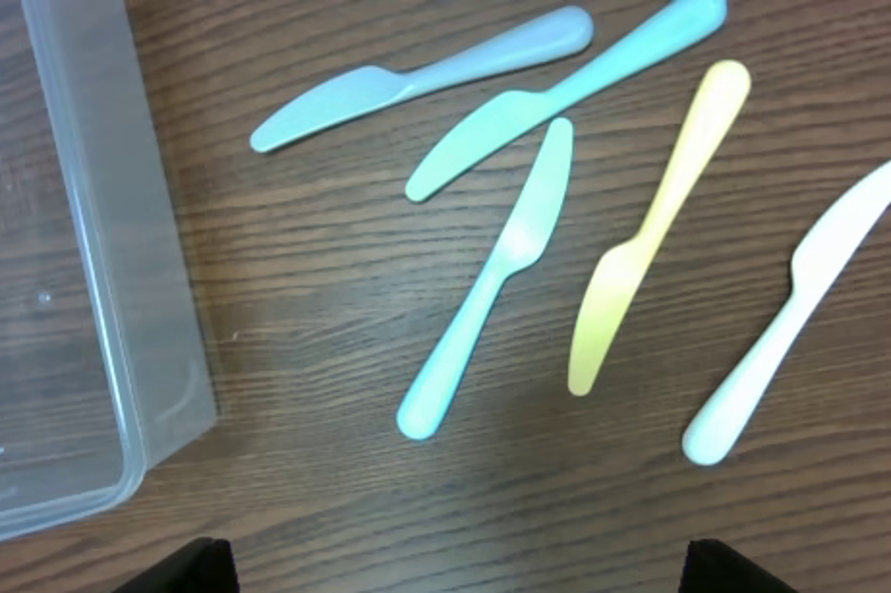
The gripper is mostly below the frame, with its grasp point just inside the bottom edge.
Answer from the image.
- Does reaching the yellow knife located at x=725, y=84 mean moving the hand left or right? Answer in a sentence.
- Horizontally, the yellow knife located at x=725, y=84 is offset from the gripper to the right.
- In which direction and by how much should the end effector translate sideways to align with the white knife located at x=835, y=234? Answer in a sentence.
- Centering the tool tip on the white knife located at x=835, y=234 calls for a sideways translation of 18.4 centimeters to the right.
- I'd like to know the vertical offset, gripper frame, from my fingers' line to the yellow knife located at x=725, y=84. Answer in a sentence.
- Viewed through the wrist-mounted camera, the yellow knife located at x=725, y=84 is displaced vertically from the gripper's boresight by 6.1 centimeters up.
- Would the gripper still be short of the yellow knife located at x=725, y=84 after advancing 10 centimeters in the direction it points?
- yes
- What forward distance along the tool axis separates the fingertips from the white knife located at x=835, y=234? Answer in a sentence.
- Only counting the approach direction, the white knife located at x=835, y=234 is forward of the fingertip plane by 22.1 centimeters.
